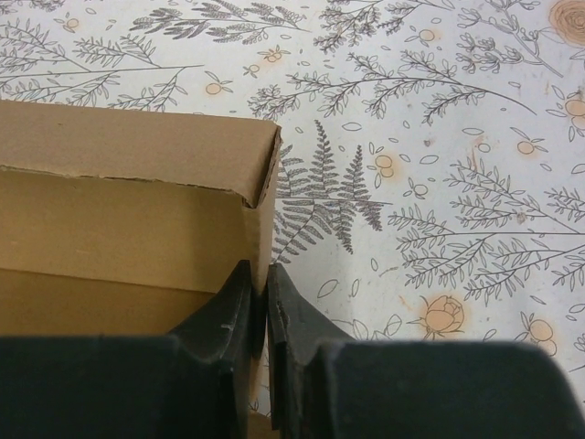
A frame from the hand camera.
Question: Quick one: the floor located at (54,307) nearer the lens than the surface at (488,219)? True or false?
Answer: true

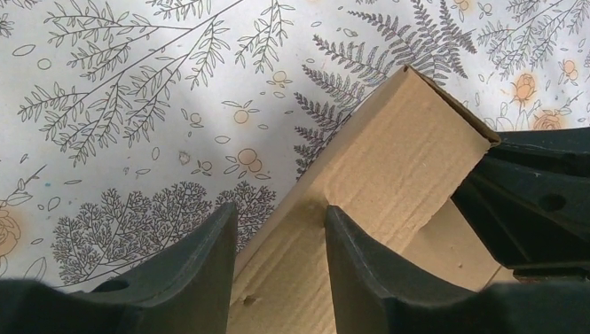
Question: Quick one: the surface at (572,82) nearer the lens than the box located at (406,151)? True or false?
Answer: false

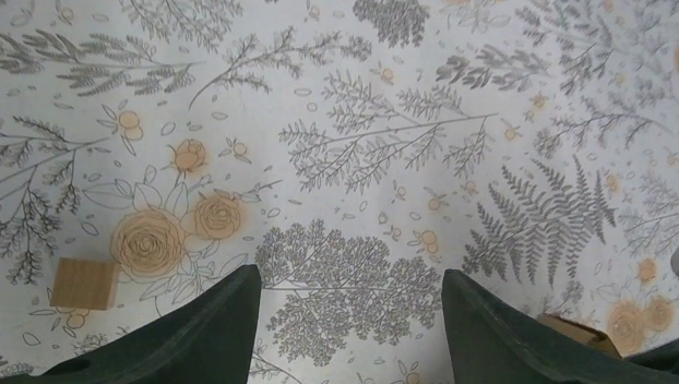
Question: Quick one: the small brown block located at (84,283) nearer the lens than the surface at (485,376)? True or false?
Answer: false

